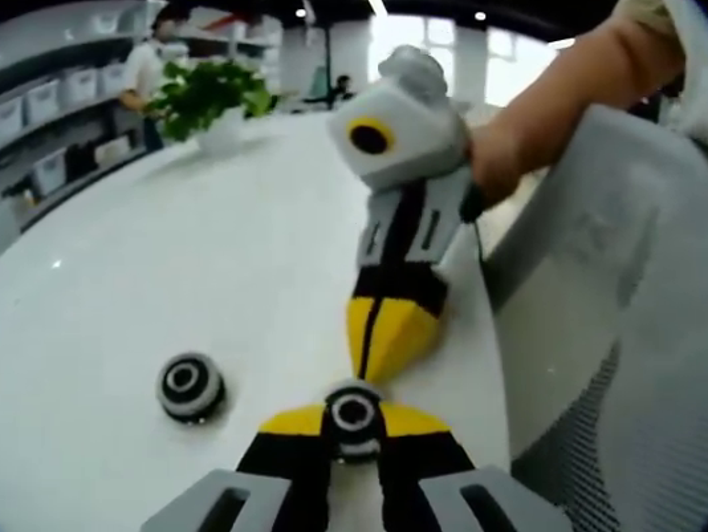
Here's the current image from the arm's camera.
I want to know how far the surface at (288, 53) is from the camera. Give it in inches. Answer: Approx. 144.6 inches
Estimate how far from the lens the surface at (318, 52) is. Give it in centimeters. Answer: Approx. 363.0 centimeters
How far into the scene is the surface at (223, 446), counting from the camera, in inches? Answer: Approx. 4.5 inches
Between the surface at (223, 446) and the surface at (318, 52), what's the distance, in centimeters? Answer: Approx. 505.0 centimeters
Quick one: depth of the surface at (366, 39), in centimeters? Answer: Approx. 355.3 centimeters
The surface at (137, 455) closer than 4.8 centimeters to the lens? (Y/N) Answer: N
